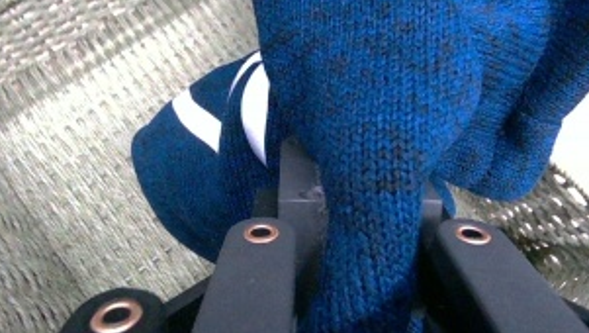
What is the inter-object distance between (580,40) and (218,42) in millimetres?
295

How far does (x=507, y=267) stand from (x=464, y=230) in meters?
0.011

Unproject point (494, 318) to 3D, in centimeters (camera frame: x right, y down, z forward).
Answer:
(2.5, 1.9, 5.4)

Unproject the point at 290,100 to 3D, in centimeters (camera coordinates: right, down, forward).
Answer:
(-0.1, -1.4, 9.0)

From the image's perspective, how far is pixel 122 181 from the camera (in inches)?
12.65

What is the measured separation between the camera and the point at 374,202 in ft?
0.246

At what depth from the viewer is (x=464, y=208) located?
1.042 ft

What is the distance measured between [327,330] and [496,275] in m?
0.029

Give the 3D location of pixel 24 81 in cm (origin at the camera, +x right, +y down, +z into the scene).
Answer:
(-21.7, -6.9, 34.1)

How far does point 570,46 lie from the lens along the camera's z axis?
106mm

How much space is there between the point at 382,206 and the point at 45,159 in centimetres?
32.3

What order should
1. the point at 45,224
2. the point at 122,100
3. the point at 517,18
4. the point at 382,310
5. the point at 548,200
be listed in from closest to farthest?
the point at 382,310, the point at 517,18, the point at 548,200, the point at 45,224, the point at 122,100

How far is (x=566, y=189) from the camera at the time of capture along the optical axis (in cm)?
22.6

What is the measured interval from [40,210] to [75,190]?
0.027 m

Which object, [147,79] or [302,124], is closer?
[302,124]

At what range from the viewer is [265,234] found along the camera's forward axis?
75 millimetres

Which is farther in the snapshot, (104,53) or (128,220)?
(104,53)

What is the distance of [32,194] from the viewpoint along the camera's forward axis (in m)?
0.318

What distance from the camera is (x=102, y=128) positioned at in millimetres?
333

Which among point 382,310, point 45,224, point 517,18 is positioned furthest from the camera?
point 45,224

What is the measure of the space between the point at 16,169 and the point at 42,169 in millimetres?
19

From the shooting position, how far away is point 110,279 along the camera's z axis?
30.2 centimetres
